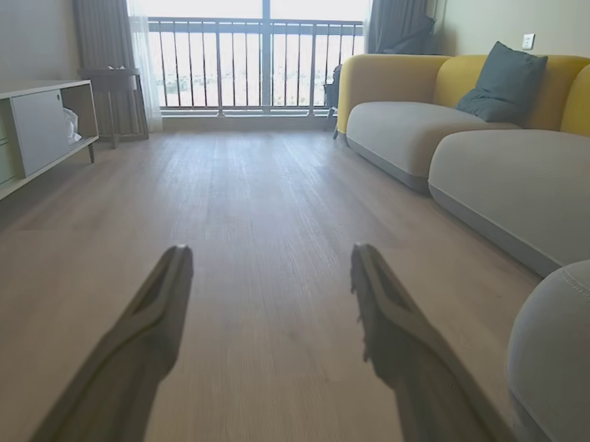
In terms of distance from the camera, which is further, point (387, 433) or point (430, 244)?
point (430, 244)

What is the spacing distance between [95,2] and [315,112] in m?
1.924

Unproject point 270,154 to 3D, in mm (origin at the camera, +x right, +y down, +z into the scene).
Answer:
(-166, -444, 2737)

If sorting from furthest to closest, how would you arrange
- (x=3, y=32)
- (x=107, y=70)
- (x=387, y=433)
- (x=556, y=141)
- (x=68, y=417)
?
(x=107, y=70), (x=3, y=32), (x=556, y=141), (x=387, y=433), (x=68, y=417)

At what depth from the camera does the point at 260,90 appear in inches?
144.44

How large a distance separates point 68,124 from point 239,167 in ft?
3.054

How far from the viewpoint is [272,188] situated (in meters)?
2.045

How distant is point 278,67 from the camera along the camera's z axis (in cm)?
363.6

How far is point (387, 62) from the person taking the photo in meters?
2.766

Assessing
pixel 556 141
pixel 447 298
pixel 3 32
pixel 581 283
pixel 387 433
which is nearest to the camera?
pixel 581 283

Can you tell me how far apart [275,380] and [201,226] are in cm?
87.3

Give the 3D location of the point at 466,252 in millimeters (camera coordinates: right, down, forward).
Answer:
(588, 108, 1434)

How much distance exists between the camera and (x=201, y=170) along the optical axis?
2330mm

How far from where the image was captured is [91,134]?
2.348 metres

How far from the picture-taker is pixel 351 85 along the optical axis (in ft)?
9.348

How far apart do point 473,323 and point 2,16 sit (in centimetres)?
248.5

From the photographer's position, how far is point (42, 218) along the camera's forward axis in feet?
5.417

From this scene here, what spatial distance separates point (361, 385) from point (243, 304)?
15.61 inches

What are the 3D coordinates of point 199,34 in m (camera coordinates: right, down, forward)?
(-0.806, -1.575, 3.389)

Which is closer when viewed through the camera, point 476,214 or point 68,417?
point 68,417

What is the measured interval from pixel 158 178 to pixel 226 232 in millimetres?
852

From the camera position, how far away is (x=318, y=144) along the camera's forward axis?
299.8 centimetres

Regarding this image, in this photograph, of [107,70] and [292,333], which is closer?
[292,333]
